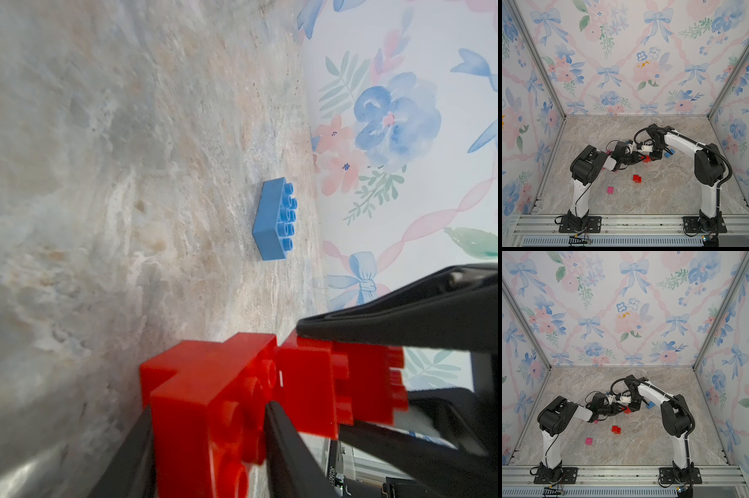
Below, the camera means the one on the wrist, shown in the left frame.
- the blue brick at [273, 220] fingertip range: 14.7 centimeters
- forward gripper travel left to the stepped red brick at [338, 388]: 1.3 centimeters
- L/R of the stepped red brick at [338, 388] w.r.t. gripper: right
